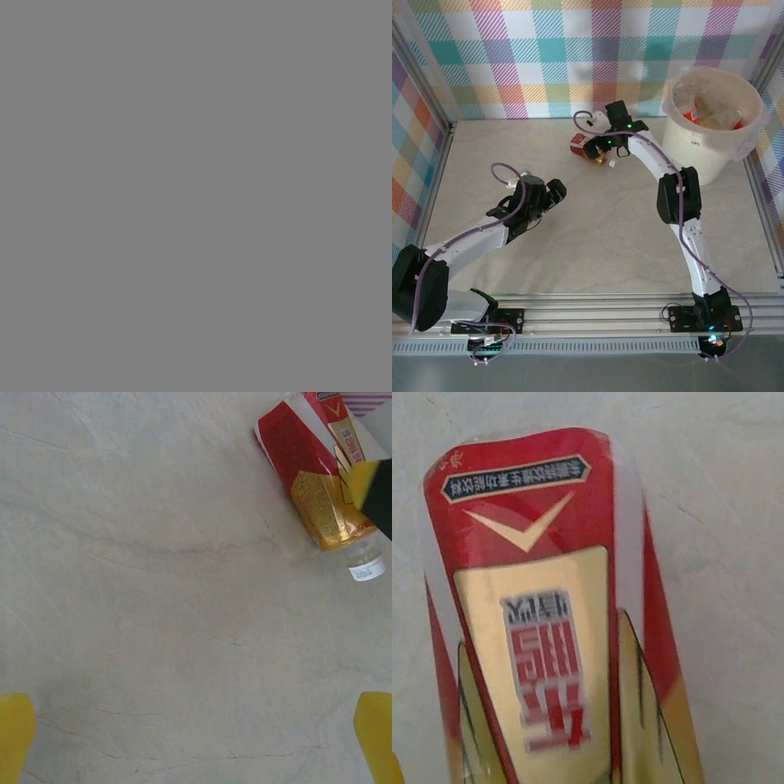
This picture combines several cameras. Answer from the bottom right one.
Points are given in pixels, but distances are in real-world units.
Prompt: Could you work out the distance between the spot at (757,546) and the spot at (740,583)?
Response: 1.8 centimetres.

Prompt: nearer the camera? the bottle at pixel (553,669) or the spot at (679,483)
Response: The bottle at pixel (553,669).

Prompt: Report the point-to-point distance between the spot at (679,483) and the bottle at pixel (553,669).
Response: 11.5 centimetres.

Prompt: Need depth of the spot at (620,674) from the camera.
Response: 10.8 centimetres.

Prompt: Estimate the distance from the camera to the spot at (757,546).
Response: 18.3 centimetres.

